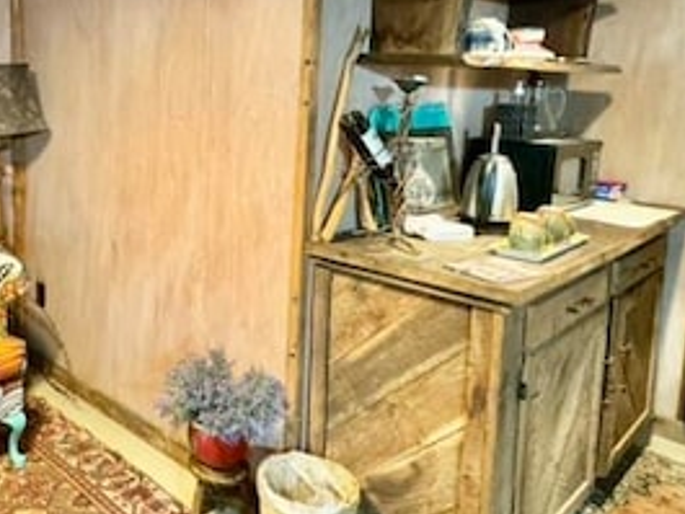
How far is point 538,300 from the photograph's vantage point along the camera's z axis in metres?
1.96

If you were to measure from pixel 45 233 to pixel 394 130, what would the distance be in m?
1.70

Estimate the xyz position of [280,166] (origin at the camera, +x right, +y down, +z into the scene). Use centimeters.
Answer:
(-20, -29, 202)

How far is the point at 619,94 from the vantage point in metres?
3.11

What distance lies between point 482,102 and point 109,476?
2.06 metres

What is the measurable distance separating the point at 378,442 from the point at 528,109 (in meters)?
1.48

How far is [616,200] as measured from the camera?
311cm

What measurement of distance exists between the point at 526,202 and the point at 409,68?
27.3 inches

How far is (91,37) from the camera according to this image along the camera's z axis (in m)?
2.41

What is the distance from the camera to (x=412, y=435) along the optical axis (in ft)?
6.67

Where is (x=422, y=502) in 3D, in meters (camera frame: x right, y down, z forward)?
(0.17, 0.66, 2.05)

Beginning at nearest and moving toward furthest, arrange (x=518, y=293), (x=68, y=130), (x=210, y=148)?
1. (x=518, y=293)
2. (x=210, y=148)
3. (x=68, y=130)

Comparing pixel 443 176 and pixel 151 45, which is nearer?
pixel 151 45

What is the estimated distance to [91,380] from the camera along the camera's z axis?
2.77m

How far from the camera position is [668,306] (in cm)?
319

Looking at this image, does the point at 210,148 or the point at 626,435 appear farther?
the point at 626,435

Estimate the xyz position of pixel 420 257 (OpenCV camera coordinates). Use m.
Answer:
(0.19, -0.02, 2.06)

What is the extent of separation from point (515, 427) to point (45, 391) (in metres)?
1.98

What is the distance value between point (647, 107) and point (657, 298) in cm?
77

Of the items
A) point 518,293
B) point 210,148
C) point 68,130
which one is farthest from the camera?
point 68,130

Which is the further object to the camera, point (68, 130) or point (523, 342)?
point (68, 130)

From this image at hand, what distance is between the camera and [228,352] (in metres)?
2.28

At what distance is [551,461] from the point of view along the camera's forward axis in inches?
88.7
